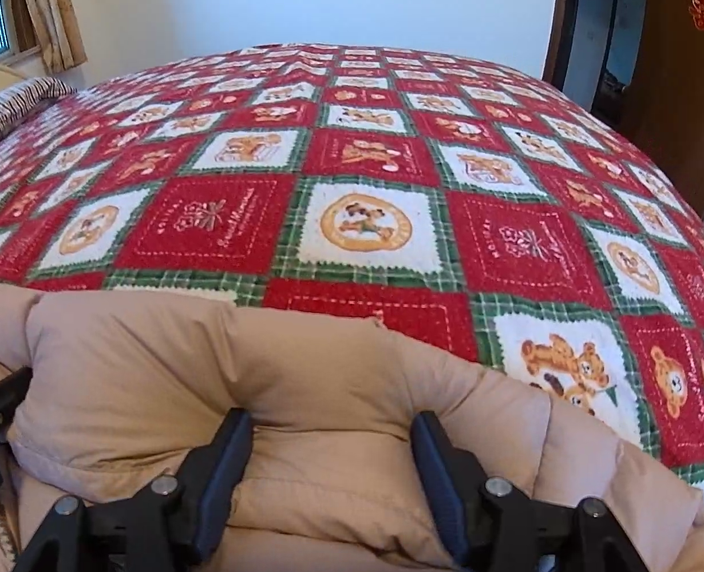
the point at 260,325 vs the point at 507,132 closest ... point at 260,325
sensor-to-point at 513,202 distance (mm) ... 225
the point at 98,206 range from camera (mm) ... 215
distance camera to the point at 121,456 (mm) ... 83
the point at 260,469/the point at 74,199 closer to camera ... point at 260,469
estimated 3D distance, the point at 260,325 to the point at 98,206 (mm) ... 209
